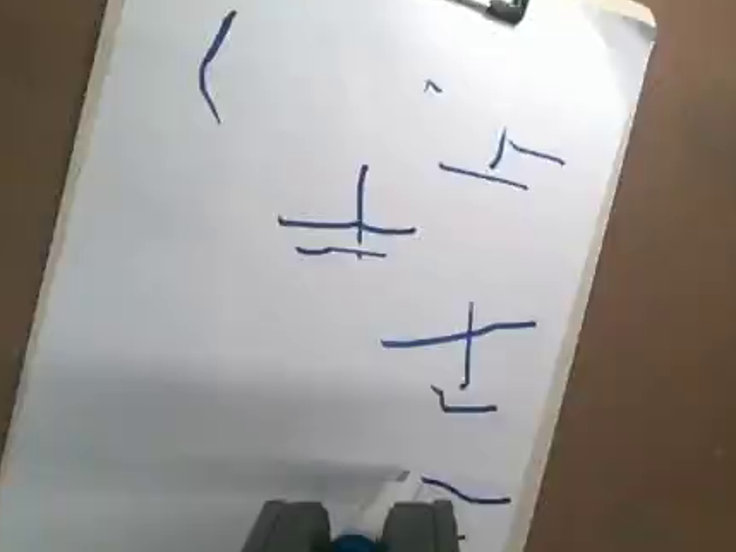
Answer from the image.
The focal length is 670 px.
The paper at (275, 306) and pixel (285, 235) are 2.9 centimetres apart.
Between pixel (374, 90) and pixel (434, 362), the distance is 11.6 centimetres.
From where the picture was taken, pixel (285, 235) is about 27.3 centimetres away.
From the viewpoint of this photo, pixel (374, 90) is 27.9 centimetres away.
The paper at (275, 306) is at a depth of 27.3 centimetres.
